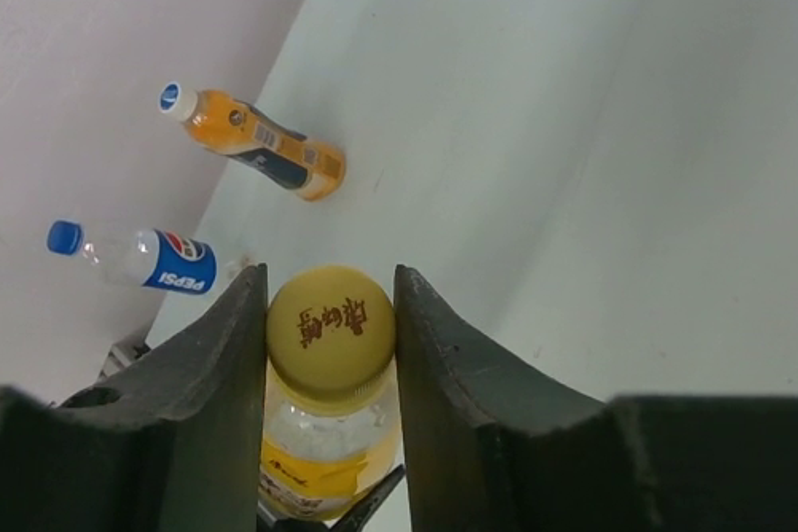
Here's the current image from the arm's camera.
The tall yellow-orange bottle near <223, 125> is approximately 4.8 cm in width.
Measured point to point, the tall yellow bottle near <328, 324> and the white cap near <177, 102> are 44.1 cm apart.
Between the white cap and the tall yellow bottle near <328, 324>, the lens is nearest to the tall yellow bottle.
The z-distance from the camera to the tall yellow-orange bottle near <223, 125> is 55.6 cm.
